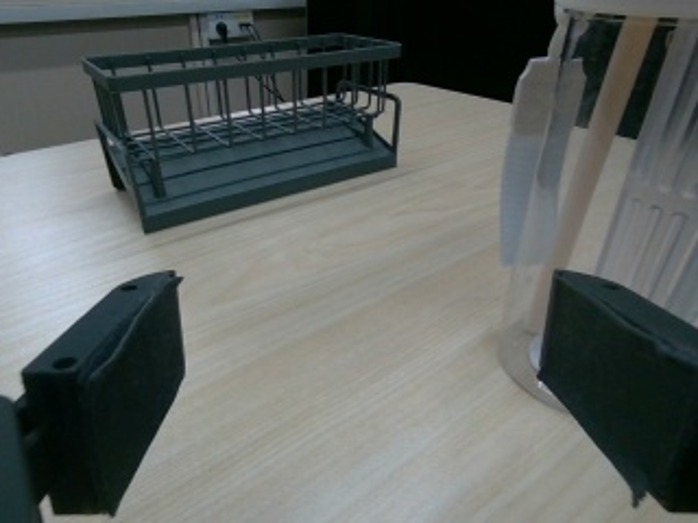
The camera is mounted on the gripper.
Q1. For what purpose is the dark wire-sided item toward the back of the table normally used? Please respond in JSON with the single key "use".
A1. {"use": "holding and organising small household items"}

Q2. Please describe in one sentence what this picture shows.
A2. Between two dark gripper fingers, a light wood-grain table holds a dark wire rack toward the back left and a transparent container on the right.

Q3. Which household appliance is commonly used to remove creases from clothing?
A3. A clothes iron

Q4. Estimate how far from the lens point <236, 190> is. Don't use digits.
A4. Three hundred forty-nine millimetres.

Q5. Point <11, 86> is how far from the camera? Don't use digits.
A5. One thousand three hundred sixty-eight millimetres.

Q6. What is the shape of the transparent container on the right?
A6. The transparent container is roughly cylindrical.

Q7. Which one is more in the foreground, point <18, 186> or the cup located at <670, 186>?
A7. The cup located at <670, 186>.

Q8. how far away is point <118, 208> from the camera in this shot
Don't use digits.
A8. Three hundred fifty-one millimetres.

